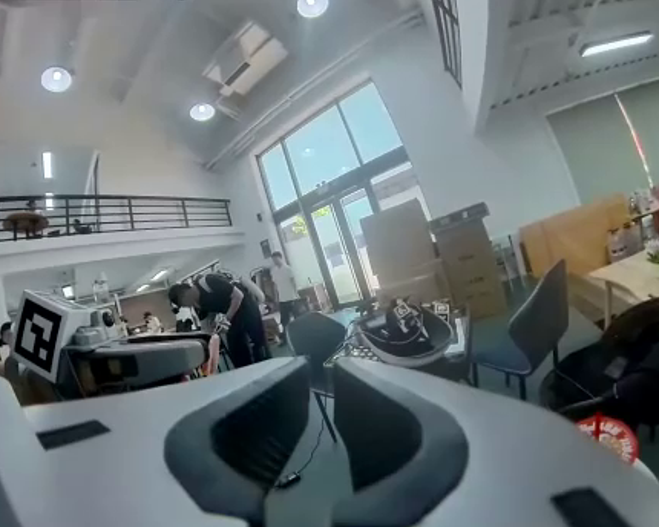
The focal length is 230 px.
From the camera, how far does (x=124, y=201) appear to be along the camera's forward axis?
362.7 centimetres

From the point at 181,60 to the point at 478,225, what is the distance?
5779 mm

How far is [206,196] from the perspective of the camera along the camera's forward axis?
528.0cm

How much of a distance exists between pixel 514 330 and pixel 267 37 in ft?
16.811

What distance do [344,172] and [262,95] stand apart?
2.602 metres

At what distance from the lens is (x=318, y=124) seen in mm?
4660

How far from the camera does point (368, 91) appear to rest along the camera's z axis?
3.974 metres

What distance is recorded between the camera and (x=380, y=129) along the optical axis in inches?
158.55

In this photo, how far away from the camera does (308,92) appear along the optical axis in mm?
4252

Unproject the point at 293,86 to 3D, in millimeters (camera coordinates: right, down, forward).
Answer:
(-735, -3617, 3936)

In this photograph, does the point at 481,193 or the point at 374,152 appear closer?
the point at 481,193

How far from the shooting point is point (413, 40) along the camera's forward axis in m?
3.032

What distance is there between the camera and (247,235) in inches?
222.13

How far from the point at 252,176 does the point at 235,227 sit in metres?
1.390

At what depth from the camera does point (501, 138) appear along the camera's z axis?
2.797 metres

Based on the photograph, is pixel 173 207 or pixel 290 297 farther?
pixel 173 207

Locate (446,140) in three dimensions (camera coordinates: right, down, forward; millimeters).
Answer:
(1945, -1999, 3259)

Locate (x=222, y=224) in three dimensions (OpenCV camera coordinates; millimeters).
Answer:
(-2770, -991, 5616)

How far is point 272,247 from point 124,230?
124.45 inches

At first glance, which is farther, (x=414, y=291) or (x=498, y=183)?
(x=498, y=183)

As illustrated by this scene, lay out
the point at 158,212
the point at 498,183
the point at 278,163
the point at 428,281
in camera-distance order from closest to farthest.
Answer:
the point at 428,281, the point at 498,183, the point at 158,212, the point at 278,163

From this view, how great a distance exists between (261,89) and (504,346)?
19.612ft

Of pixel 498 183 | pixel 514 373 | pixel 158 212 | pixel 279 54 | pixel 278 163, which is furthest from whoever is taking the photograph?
pixel 278 163
